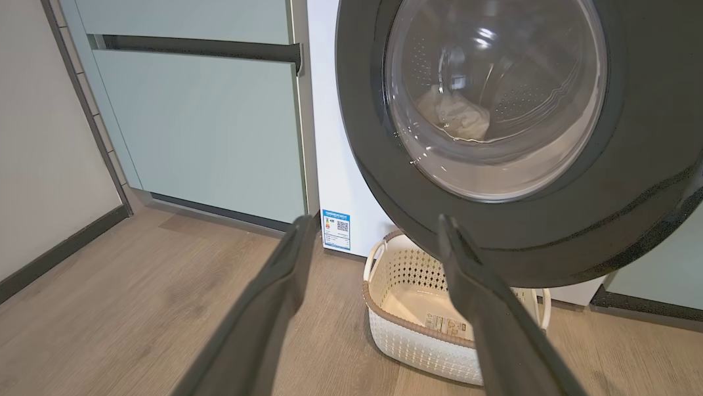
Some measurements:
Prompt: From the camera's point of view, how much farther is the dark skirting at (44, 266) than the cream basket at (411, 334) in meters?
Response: 0.350

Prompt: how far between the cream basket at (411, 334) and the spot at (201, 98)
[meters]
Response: 0.611

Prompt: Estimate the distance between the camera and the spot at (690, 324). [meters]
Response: 0.597

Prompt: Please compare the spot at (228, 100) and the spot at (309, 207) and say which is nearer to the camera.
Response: spot at (228, 100)

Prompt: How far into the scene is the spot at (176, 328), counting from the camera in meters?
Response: 0.709

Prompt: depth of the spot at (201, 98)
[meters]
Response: 0.681

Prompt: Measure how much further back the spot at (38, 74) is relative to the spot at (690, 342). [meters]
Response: 0.130

